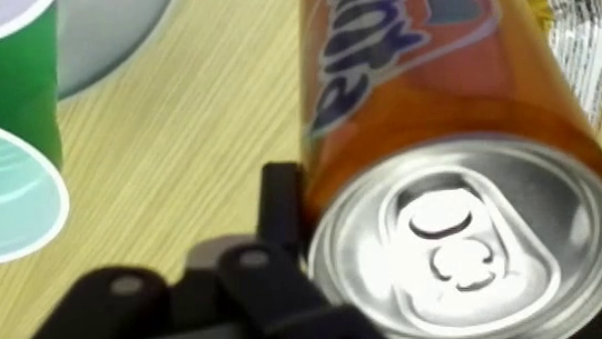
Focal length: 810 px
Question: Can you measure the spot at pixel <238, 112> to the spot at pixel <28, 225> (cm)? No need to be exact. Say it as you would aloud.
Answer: fifteen centimetres

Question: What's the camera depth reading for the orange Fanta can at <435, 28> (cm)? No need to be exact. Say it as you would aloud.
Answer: fifteen centimetres

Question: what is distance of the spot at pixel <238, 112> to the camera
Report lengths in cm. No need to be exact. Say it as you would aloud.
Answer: forty-six centimetres

